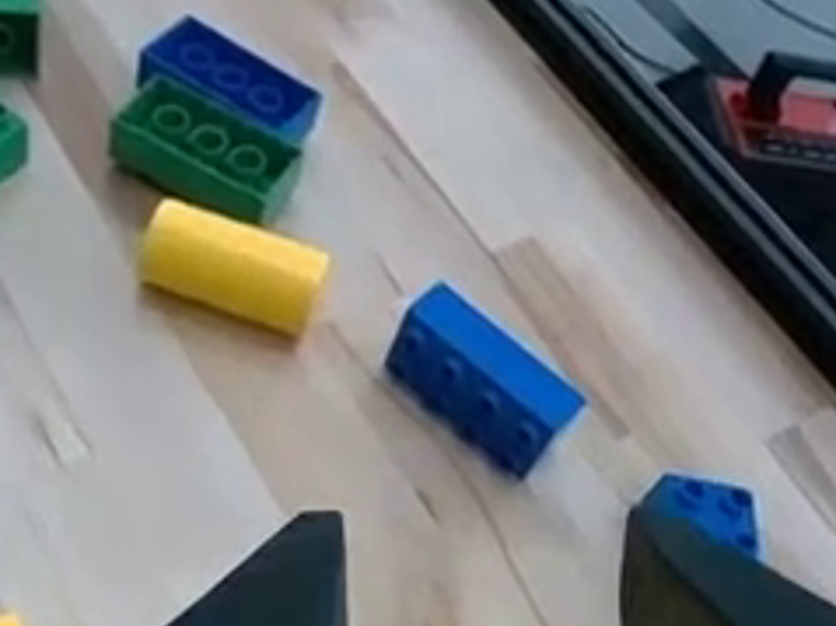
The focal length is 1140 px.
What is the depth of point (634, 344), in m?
0.437
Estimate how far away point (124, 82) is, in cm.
45.3
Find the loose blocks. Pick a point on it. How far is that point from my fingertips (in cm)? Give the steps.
Where the fingertips would meet: pixel (478, 563), depth ~ 10.9 cm
Loose blocks: pixel (215, 260), depth ~ 37.9 cm
Forward = object depth - fingertip depth = 37.9 - 10.9 = 27.0 cm
Right of the fingertips ~ -6.1 cm
Down from the fingertips ~ -5.5 cm
Distance = sqrt(forward**2 + right**2 + down**2) = sqrt(27.0**2 + (-6.1)**2 + (-5.5)**2) = 28.2 cm
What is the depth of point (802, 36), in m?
2.379
